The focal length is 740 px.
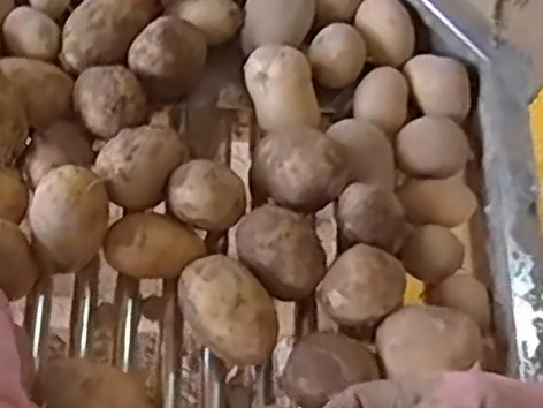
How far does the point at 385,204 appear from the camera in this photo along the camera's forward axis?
0.504 metres

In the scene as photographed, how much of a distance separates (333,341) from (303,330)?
45 millimetres

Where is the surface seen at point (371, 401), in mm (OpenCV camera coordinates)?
(51, 106, 396)

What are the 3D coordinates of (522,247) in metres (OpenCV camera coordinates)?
(0.157, 0.031, 0.504)

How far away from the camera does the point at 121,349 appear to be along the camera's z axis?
0.490 meters

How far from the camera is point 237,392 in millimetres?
488

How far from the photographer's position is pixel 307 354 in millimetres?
458

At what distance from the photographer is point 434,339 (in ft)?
1.530

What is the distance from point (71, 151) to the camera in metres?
0.497

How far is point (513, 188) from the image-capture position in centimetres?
51.8

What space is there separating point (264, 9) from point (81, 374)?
11.49 inches

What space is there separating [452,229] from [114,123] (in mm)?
245

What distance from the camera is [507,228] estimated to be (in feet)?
1.671

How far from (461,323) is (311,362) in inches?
3.81

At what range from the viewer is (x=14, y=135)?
48.8 cm

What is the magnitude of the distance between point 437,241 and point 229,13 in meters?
0.225

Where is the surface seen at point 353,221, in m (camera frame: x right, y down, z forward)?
(0.051, 0.014, 0.497)
